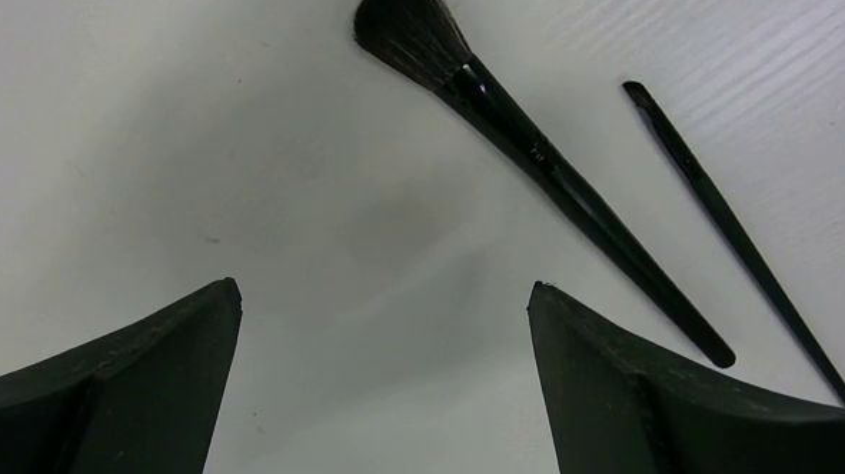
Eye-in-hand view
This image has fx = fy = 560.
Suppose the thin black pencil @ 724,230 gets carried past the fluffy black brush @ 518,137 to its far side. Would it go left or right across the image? left
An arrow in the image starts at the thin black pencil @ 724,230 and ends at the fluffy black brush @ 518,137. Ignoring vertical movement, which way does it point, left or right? left
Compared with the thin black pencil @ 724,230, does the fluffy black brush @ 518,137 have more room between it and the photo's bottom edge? yes
